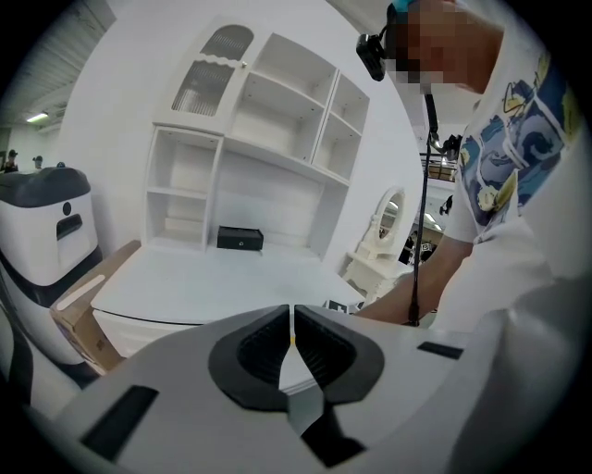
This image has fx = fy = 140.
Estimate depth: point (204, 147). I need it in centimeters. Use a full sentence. The depth of point (204, 147) is 56.3 centimeters.
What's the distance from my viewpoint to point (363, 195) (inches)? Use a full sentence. Point (363, 195) appears at a camera distance of 44.2 inches.
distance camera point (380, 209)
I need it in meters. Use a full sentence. Measured from the camera, point (380, 209) is 1.254 meters away.
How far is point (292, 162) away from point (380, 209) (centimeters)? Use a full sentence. The distance separating point (292, 162) and point (380, 209) is roughly 109.3 centimeters.
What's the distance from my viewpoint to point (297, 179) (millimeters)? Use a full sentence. Looking through the camera, point (297, 179) is about 841 millimeters away.
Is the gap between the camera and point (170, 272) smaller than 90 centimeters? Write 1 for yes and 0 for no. 1
